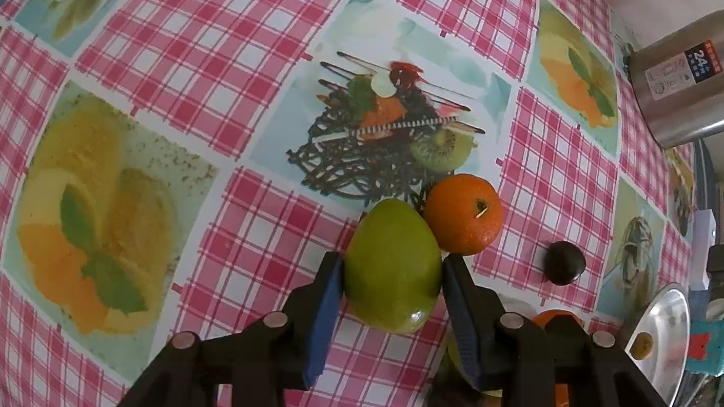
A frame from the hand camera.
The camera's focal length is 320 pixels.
Tip to tip, the green fruit at (x=393, y=252) measures about 0.052 metres.
The distance of the green fruit at (x=393, y=252) from the small orange at (x=462, y=211) is about 0.036 metres.
To grasp the green fruit at (x=393, y=252), the gripper must open about 0.036 metres.
Measured from the camera, the green fruit at (x=393, y=252) is 0.109 metres away.
